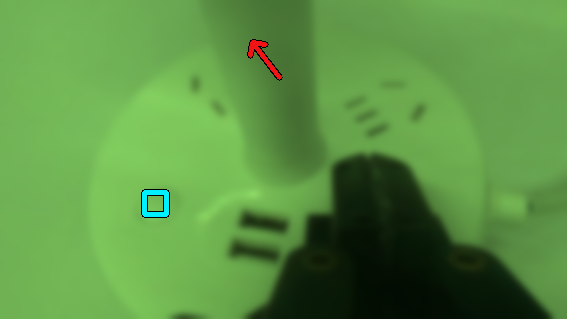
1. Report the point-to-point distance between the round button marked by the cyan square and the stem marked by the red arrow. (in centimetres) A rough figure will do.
6
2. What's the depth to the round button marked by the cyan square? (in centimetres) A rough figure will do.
12
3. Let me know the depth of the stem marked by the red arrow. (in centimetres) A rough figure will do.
8
